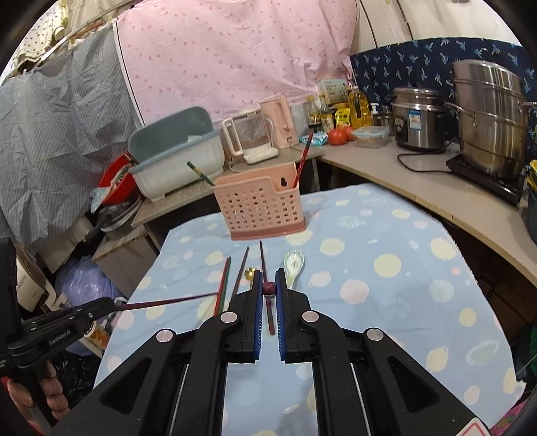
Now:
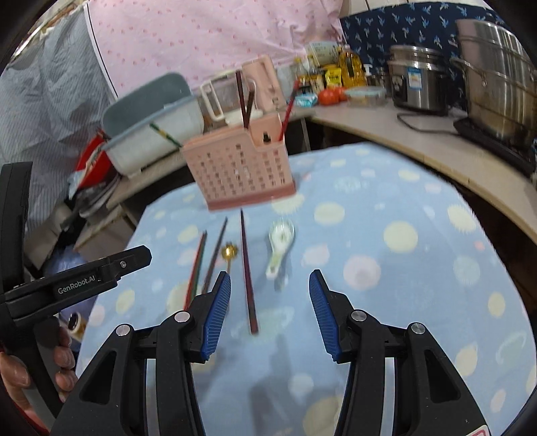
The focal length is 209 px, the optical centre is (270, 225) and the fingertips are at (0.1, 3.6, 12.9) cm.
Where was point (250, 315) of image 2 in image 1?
[269, 321]
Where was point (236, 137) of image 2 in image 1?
[259, 182]
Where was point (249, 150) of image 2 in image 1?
[269, 193]
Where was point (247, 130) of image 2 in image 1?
[269, 176]
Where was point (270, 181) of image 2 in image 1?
[285, 218]
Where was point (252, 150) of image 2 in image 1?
[272, 193]
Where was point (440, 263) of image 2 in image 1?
[418, 285]
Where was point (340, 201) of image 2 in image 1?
[341, 236]
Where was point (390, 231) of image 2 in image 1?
[379, 260]
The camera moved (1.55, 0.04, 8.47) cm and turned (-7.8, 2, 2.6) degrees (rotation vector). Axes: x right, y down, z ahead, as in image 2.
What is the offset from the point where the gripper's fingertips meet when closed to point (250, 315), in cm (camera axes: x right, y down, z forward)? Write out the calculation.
Match in image 1: (269, 321)
Lens distortion: too large to triangulate
Depth ≈ 22.5 cm
Right of the camera ≈ -2.3 cm
Down from the camera ≈ 10.3 cm
From the fingertips = (right, down, depth) − fingertips = (-2.3, 10.3, 22.5) − (0.1, 3.6, 12.9) = (-2.4, 6.7, 9.6) cm
If I closed now, would that point be between the fingertips? no
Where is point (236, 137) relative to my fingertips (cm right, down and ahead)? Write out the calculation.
Match in image 1: (259, 182)
Lens distortion: too large to triangulate
Depth ≈ 31.4 cm
Right of the camera ≈ -5.5 cm
Down from the camera ≈ -14.3 cm
From the fingertips = (right, down, depth) − fingertips = (-5.5, -14.3, 31.4) − (0.1, 3.6, 12.9) = (-5.6, -17.9, 18.5) cm
If I closed now, would that point be between the fingertips? no
